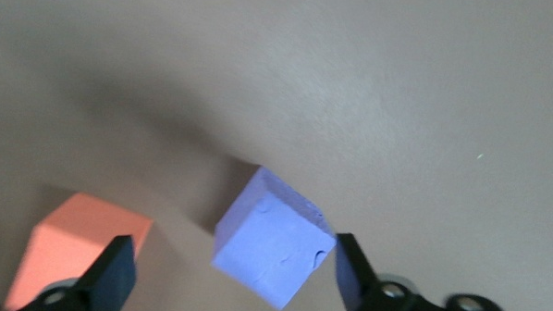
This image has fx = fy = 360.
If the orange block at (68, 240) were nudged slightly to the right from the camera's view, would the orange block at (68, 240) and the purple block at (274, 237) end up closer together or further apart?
Closer together
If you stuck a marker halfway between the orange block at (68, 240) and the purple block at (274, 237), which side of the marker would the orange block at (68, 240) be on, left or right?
Left
